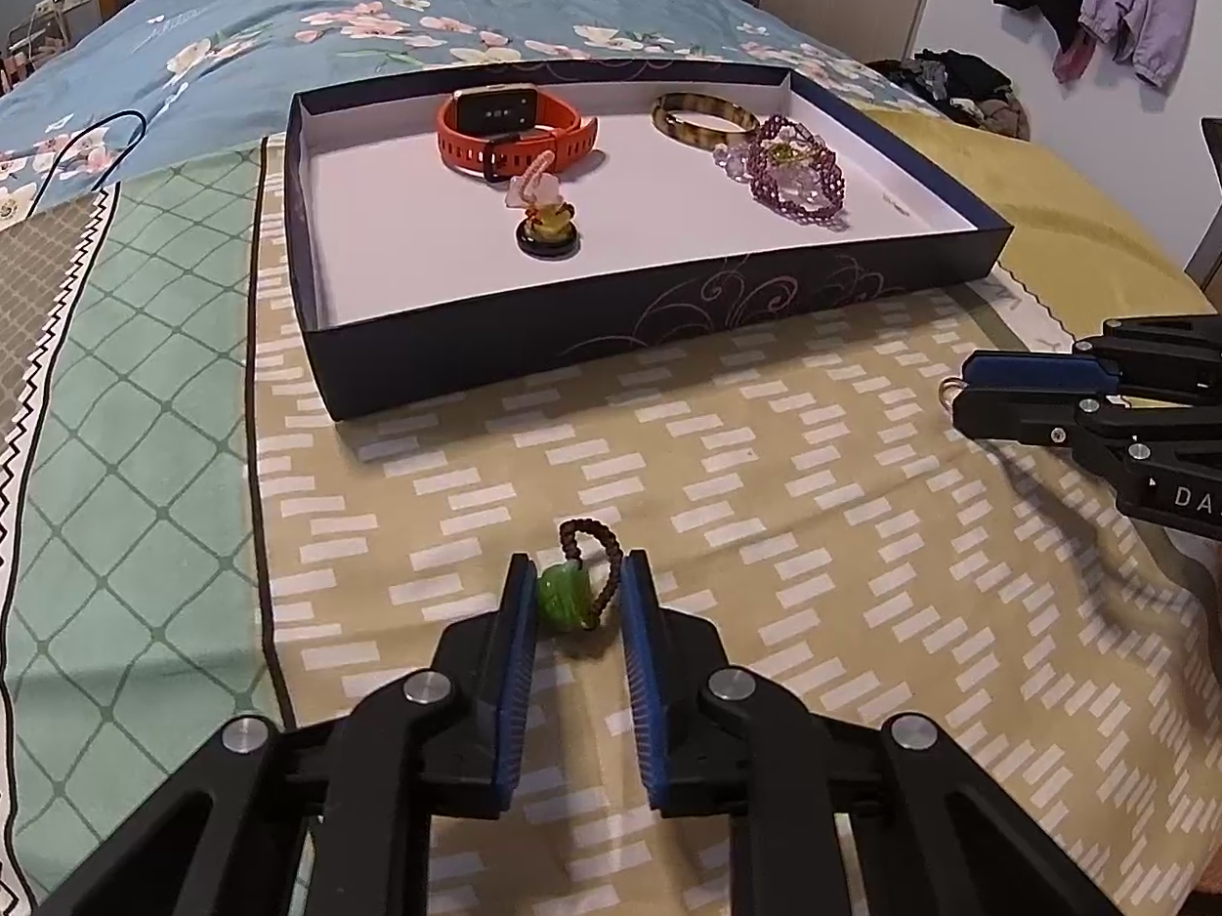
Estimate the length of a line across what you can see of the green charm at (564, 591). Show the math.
True span ≈ 1.4 cm
Opposite edges: (562, 563), (567, 631)
Span in the image = √((567 - 562)² + (631 - 563)²) = 68 px
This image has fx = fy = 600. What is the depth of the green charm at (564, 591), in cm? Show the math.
Distance from the camera = focal length · true span / span in the image = 600 · 1.4 / 68 = 12.4 cm
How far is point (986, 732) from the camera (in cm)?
10.9
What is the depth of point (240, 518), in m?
0.132
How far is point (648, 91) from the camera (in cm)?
30.3
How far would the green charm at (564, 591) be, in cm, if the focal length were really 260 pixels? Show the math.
Distance from the camera = focal length · true span / span in the image = 260 · 1.4 / 68 = 5.4 cm
